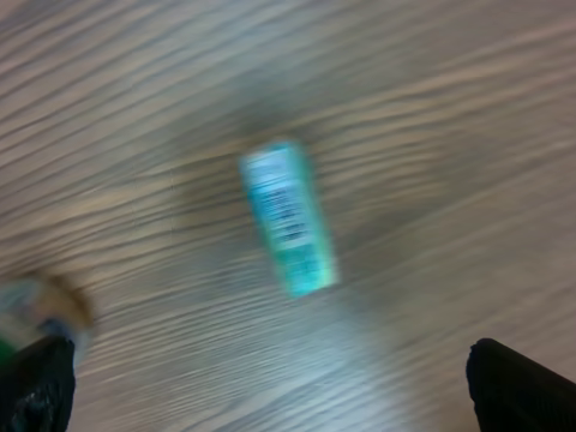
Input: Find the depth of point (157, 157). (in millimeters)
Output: 220mm
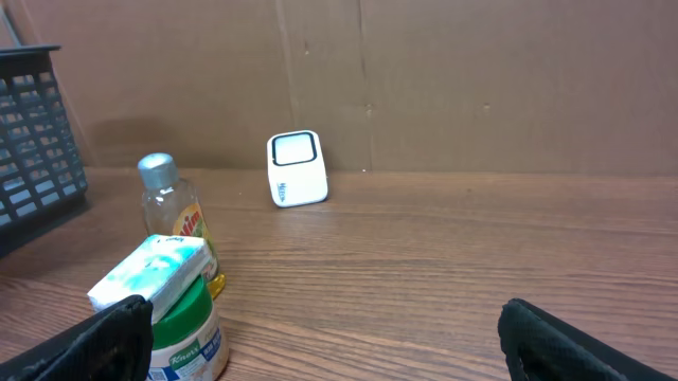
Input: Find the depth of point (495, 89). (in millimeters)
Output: 523mm
